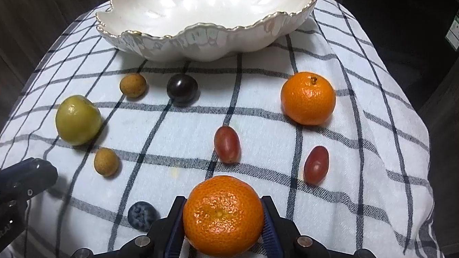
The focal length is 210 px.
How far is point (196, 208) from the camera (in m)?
0.095
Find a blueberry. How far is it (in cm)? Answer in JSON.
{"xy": [143, 215], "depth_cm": 13.0}
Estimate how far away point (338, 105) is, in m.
0.171
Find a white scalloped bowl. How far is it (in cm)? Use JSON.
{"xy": [207, 12], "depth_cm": 27.2}
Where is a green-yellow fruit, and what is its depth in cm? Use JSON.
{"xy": [78, 121], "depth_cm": 15.0}
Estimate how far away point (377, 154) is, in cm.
13.3
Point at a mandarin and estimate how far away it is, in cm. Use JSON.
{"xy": [222, 216], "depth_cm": 9.0}
